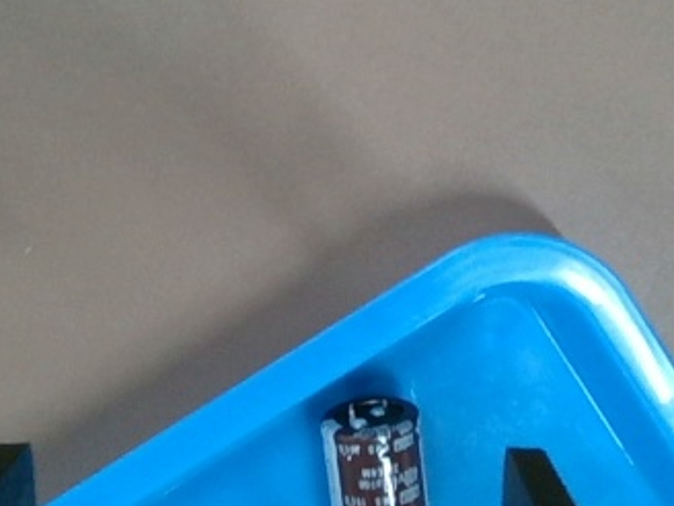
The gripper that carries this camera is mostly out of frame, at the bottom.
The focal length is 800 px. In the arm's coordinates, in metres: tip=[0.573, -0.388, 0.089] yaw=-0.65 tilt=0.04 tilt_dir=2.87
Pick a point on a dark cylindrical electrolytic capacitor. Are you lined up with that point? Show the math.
Dark cylindrical electrolytic capacitor: at (368, 437)
Spot straight below the gripper: (291, 387)
Error right in the image ≈ 0.022 m
Error up in the image ≈ -0.016 m
Image right, in the arm's axes = (cos(yaw), sin(yaw)) = (cos(-0.65), sin(-0.65)) = (0.796, -0.605)
Image up, in the arm's axes = (-sin(yaw), cos(yaw)) = (0.605, 0.796)
Move = error right × image right + error up × image up = 0.022 × (0.796, -0.605) + (-0.016) × (0.605, 0.796) = (0.008, -0.026) m
Goal = tip + move = (0.573, -0.388) + (0.008, -0.026) = (0.581, -0.414) m
Length of the move = √(0.008² + (-0.026)²) = 0.027 m
Lined up (within 0.02 m)? 0.027 ≥ 0.02, so no
